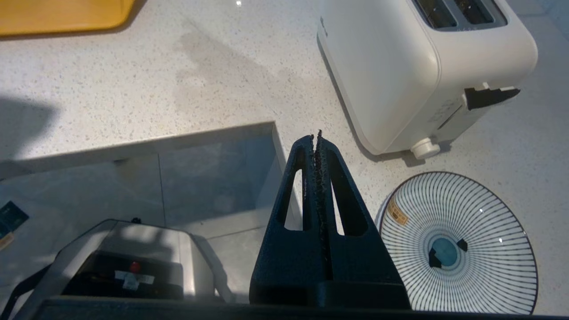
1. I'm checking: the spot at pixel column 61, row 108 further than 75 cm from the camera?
No
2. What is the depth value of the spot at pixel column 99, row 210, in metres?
It's 1.099 m away.
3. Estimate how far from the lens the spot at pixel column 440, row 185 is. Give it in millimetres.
Estimated at 349 mm.
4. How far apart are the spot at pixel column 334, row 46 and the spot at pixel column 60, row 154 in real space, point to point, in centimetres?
About 34.7 cm.
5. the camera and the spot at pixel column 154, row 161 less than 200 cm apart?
Yes
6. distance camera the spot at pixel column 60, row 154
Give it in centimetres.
About 32.0 cm.
